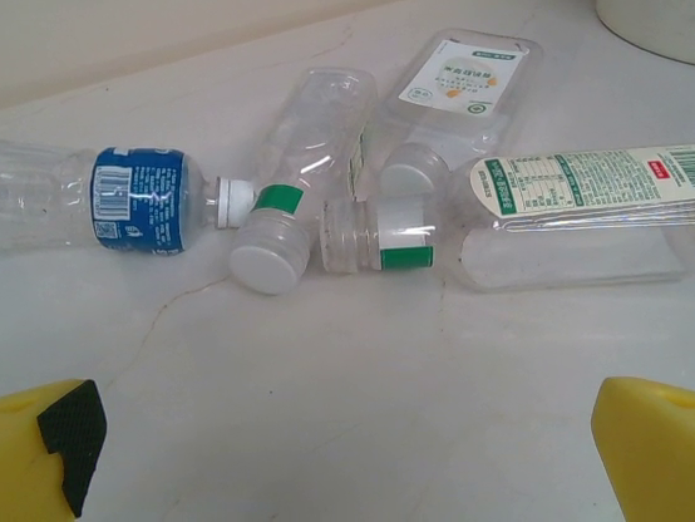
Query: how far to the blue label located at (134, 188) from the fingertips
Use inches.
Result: Approximately 8.3 inches.
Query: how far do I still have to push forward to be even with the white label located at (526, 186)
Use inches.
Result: Approximately 5.9 inches.
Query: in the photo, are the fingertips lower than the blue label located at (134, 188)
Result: Yes.
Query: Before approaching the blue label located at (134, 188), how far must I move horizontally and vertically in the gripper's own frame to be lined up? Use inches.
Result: Left 4.4 inches, then down 1.1 inches.
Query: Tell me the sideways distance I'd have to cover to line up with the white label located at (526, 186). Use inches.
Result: Right 3.4 inches.
